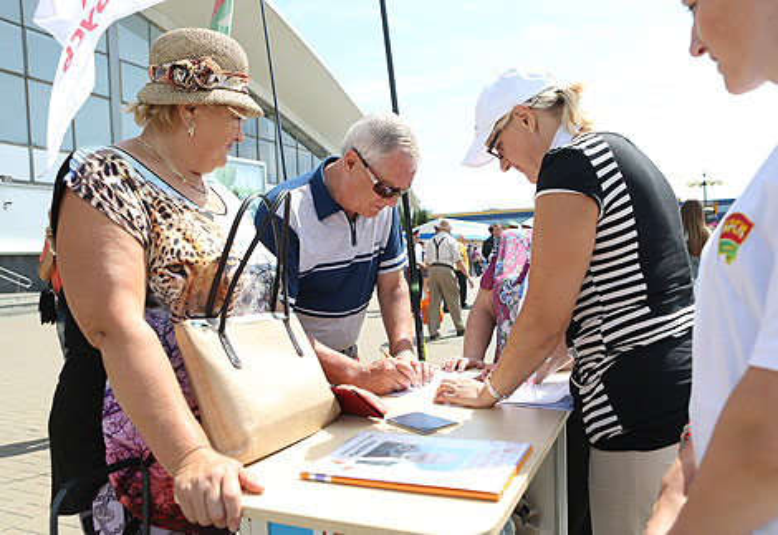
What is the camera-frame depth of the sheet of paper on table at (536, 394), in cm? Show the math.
Opposite edges: (501, 401), (571, 408)
Actual size across the view ≈ 19.3 cm
Size in pixels = √((571 − 501)² + (408 − 401)²) = 70 px
Focal length ≈ 600 px
Distance from the camera = focal length × actual size ÷ size in pixels = 600 × 19.3 ÷ 70 = 165.4 cm
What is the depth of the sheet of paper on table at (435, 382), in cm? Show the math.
Opposite edges: (388, 396), (480, 371)
Actual size across the view ≈ 30.0 cm
Size in pixels = √((480 − 388)² + (396 − 371)²) = 95 px
Distance from the camera = focal length × actual size ÷ size in pixels = 600 × 30.0 ÷ 95 = 189.5 cm
